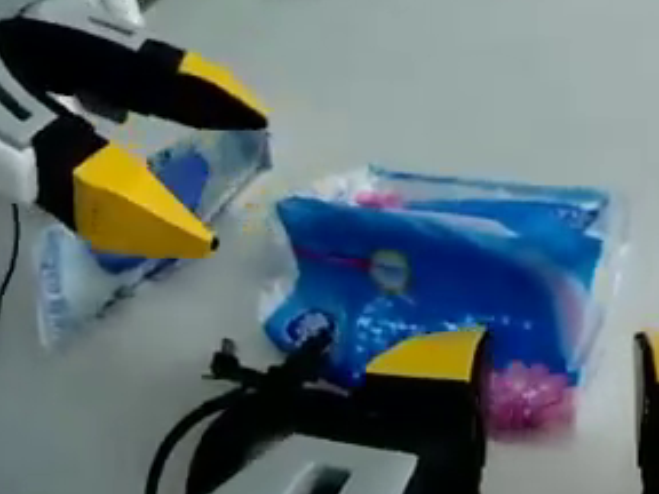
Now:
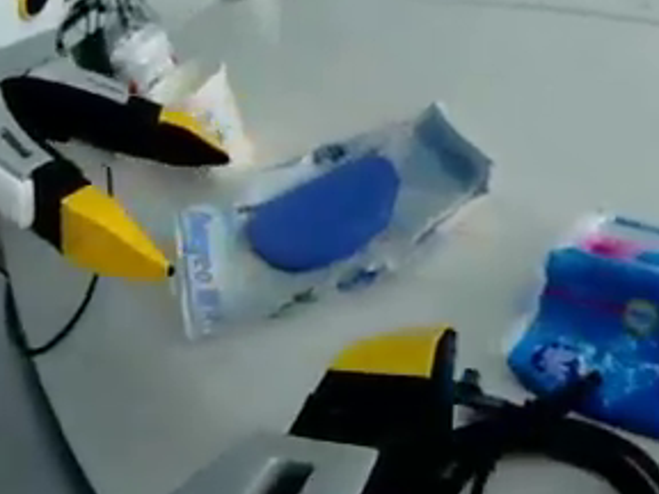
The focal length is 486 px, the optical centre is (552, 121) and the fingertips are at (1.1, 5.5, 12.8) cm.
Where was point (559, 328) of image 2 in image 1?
[314, 291]
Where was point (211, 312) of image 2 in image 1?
[59, 319]
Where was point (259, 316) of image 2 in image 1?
[90, 317]
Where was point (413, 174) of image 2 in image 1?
[218, 162]
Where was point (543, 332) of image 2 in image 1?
[304, 299]
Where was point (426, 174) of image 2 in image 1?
[227, 160]
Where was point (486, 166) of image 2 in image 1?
[265, 139]
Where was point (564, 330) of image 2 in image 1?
[318, 293]
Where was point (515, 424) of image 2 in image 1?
[270, 395]
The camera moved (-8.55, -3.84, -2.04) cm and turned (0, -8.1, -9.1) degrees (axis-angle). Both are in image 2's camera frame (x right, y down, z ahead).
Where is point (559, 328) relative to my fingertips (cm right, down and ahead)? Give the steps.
Match in image 1: (314, 291)
Lens distortion: too large to triangulate
Depth by eye: about 20.8 cm
Right of the camera: about 0.3 cm
Down from the camera: about 9.5 cm
Offset = (right, down, depth) - fingertips = (0.3, 9.5, 20.8) - (1.1, 5.5, 12.8) = (-0.8, 4.0, 8.0) cm
Between the fingers? no
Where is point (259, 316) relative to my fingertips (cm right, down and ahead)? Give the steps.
Match in image 1: (90, 317)
Lens distortion: too large to triangulate
Depth by eye: about 22.0 cm
Right of the camera: about -16.4 cm
Down from the camera: about 11.0 cm
Offset = (right, down, depth) - fingertips = (-16.4, 11.0, 22.0) - (1.1, 5.5, 12.8) = (-17.5, 5.5, 9.2) cm
Between the fingers? no
